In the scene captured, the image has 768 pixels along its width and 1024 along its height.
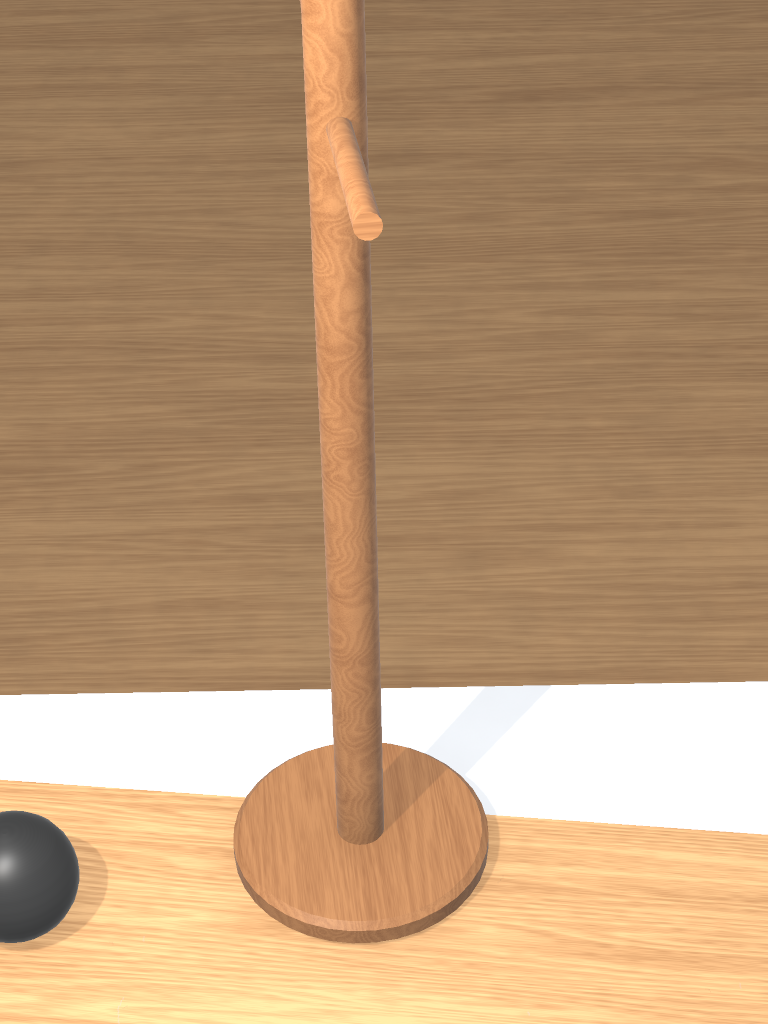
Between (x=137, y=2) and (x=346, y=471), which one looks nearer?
(x=346, y=471)

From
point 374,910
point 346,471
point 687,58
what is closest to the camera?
point 346,471

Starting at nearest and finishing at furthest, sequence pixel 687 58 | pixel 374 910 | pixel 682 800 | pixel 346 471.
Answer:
pixel 346 471 < pixel 374 910 < pixel 682 800 < pixel 687 58

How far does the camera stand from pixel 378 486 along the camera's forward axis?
8.136 ft

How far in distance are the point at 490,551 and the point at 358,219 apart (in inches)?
69.46

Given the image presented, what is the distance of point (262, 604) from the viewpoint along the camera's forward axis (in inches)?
91.09

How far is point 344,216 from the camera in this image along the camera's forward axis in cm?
73.0

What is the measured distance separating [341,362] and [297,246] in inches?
85.65

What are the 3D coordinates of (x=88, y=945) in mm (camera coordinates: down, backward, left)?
(190, -905, 129)

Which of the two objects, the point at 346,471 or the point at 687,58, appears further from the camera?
the point at 687,58

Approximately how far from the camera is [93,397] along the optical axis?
8.645 feet

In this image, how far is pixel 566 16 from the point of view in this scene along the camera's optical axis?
3.489 meters

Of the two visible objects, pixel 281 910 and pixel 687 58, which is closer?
pixel 281 910

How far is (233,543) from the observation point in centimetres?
239.9

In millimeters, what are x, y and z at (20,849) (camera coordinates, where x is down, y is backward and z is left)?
(143, -877, 154)

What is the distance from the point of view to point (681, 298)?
9.169ft

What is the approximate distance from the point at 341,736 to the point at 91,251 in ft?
6.936

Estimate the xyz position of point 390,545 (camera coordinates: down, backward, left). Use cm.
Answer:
(3.9, -239.2, -0.8)

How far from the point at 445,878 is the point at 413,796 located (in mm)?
52

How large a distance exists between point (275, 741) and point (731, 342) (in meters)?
1.809

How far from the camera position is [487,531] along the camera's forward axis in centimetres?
240.9

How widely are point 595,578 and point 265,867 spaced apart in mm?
1451

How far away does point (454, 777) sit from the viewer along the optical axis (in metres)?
0.962
